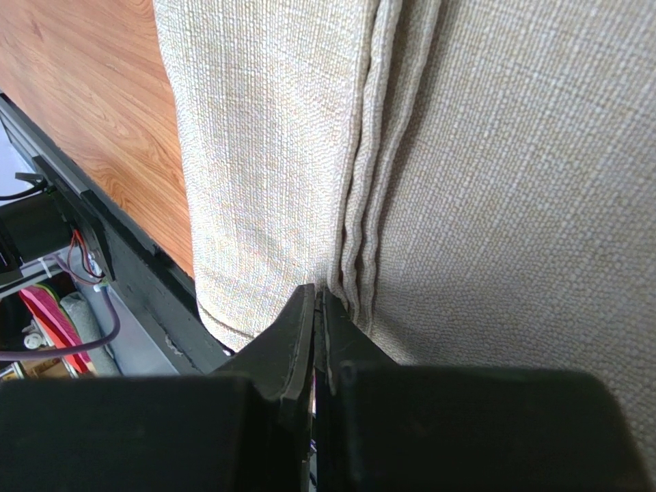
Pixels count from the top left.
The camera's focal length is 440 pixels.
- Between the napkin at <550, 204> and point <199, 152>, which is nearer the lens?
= napkin at <550, 204>
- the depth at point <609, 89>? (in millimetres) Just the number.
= 68
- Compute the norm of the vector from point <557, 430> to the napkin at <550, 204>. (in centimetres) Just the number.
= 6.0
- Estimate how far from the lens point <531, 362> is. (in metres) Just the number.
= 0.101
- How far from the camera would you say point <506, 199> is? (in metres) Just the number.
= 0.089
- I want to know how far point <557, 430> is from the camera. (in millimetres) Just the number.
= 32
